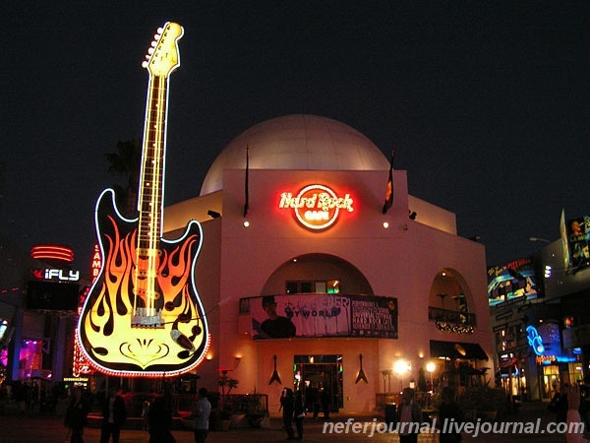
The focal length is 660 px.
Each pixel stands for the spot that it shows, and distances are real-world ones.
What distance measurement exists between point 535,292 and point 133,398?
37198 millimetres

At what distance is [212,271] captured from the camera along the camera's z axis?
3303cm

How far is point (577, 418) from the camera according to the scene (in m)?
9.81

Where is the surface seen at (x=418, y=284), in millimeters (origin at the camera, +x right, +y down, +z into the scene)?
(6352, 3265, 33875)

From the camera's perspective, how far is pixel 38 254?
6075 cm

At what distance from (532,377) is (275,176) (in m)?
28.9

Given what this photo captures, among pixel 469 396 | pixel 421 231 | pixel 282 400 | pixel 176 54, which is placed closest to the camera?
pixel 282 400

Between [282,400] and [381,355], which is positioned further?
[381,355]

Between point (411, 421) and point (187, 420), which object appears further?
point (187, 420)

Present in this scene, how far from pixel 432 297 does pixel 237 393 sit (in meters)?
15.3

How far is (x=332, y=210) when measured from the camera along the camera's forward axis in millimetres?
32875

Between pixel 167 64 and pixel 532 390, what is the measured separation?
37181mm

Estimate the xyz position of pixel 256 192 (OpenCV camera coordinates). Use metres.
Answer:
(-1.97, -1.47, 33.41)

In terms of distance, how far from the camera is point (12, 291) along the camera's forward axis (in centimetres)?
4831

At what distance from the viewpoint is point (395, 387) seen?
31469 mm

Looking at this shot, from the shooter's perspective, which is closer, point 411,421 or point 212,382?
point 411,421

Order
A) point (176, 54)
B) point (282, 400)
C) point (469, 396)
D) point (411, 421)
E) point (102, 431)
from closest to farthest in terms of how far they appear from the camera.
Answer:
point (411, 421) → point (102, 431) → point (282, 400) → point (469, 396) → point (176, 54)

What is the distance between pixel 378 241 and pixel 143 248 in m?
12.4

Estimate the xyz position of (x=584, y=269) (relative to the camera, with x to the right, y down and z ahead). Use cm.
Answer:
(1894, 312, 4303)

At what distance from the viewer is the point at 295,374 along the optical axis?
32.4 meters

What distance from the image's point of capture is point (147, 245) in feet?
86.5

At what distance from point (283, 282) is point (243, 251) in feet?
12.1

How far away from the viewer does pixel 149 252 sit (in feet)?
86.4
